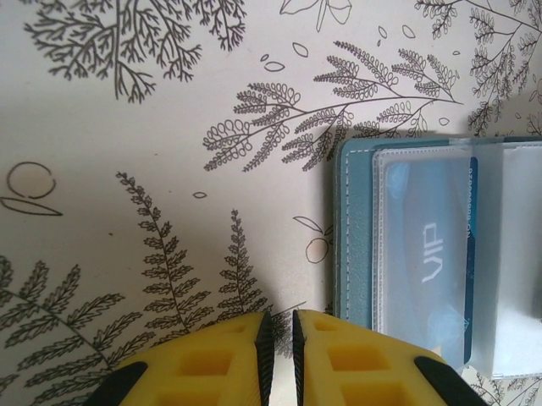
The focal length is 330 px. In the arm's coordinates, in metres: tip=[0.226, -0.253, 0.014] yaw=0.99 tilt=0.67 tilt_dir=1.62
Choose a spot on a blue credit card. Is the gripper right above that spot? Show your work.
Blue credit card: at (427, 254)
Spot straight below the gripper: (276, 321)
Error right in the picture ≈ 0.056 m
Error up in the picture ≈ 0.014 m
Picture right, in the arm's axes = (cos(yaw), sin(yaw)) = (cos(0.99), sin(0.99)) = (0.549, 0.836)
Picture up, in the arm's axes = (-sin(yaw), cos(yaw)) = (-0.836, 0.549)
Move = error right × picture right + error up × picture up = 0.056 × (0.549, 0.836) + 0.014 × (-0.836, 0.549) = (0.019, 0.055) m
Goal = tip + move = (0.226, -0.253) + (0.019, 0.055) = (0.245, -0.198) m
Length of the move = √(0.019² + 0.055²) = 0.058 m
Lined up (within 0.02 m)? 0.058 ≥ 0.02, so no
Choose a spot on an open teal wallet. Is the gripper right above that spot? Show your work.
Open teal wallet: at (353, 237)
Spot straight below the gripper: (276, 321)
Error right in the picture ≈ 0.022 m
Error up in the picture ≈ 0.024 m
Picture right, in the arm's axes = (cos(yaw), sin(yaw)) = (cos(0.99), sin(0.99)) = (0.549, 0.836)
Picture up, in the arm's axes = (-sin(yaw), cos(yaw)) = (-0.836, 0.549)
Move = error right × picture right + error up × picture up = 0.022 × (0.549, 0.836) + 0.024 × (-0.836, 0.549) = (-0.008, 0.032) m
Goal = tip + move = (0.226, -0.253) + (-0.008, 0.032) = (0.218, -0.221) m
Length of the move = √((-0.008)² + 0.032²) = 0.033 m
Lined up (within 0.02 m)? 0.033 ≥ 0.02, so no
